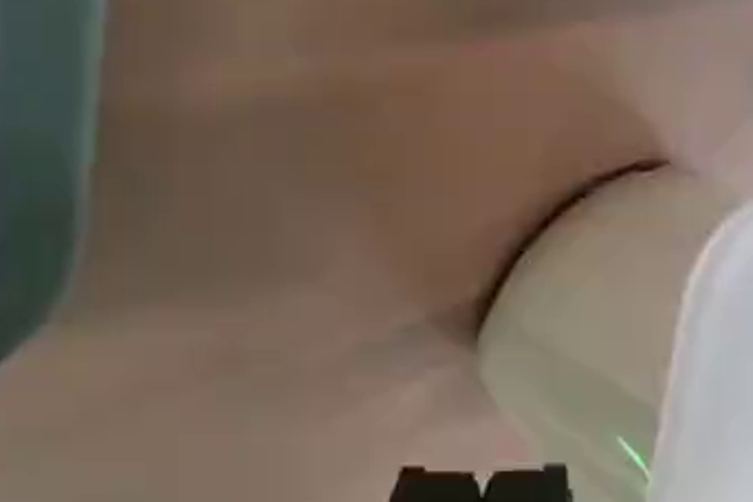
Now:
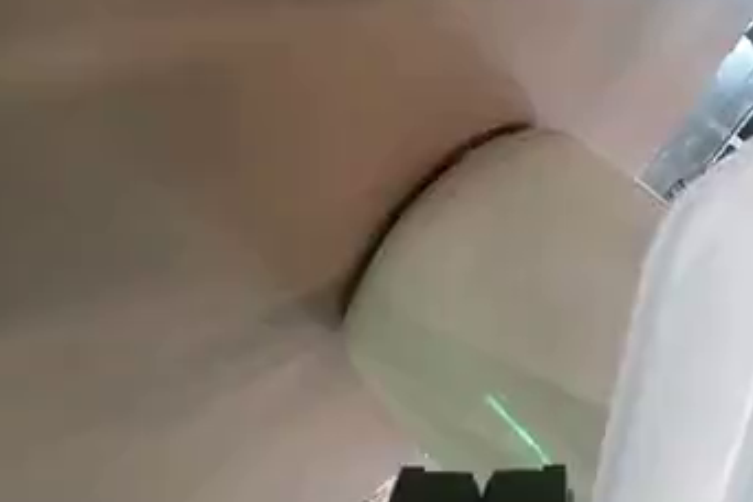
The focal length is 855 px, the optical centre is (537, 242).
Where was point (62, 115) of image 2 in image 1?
[223, 134]
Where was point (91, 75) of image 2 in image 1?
[247, 102]
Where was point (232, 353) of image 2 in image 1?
[372, 360]
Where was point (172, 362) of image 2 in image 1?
[317, 362]
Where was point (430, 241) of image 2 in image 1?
[558, 268]
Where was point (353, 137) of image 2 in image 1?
[483, 166]
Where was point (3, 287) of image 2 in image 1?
[173, 278]
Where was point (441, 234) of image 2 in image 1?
[568, 262]
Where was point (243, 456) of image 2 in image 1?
[384, 462]
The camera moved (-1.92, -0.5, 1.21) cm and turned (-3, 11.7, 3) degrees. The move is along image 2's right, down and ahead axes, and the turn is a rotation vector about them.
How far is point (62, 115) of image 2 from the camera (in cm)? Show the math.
Same point in image 1: (223, 134)
Lens distortion: small
With the camera's turn undone = (223, 134) rotated by (3, -11.7, -3) degrees = (-6, 97)
Disparity in x = -6 − 62 = -68 px
Pixels from centre = -6 − 537 = -543 px
Depth = (focal length × move right − pixels from centre × move ahead) ÷ disparity = (855 × (-1.92) − (-543) × 1.21) ÷ (-68) = (-1641.6 − (-657.03)) ÷ (-68) = -984.57 ÷ (-68) = 14.5 cm
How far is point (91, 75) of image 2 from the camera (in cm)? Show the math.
Same point in image 1: (247, 102)
Lens distortion: small
With the camera's turn undone = (247, 102) rotated by (3, -11.7, -3) degrees = (21, 61)
Disparity in x = 21 − 91 = -70 px
Pixels from centre = 21 − 537 = -516 px
Depth = (focal length × move right − pixels from centre × move ahead) ÷ disparity = (855 × (-1.92) − (-516) × 1.21) ÷ (-70) = (-1641.6 − (-624.36)) ÷ (-70) = -1017.24 ÷ (-70) = 14.5 cm
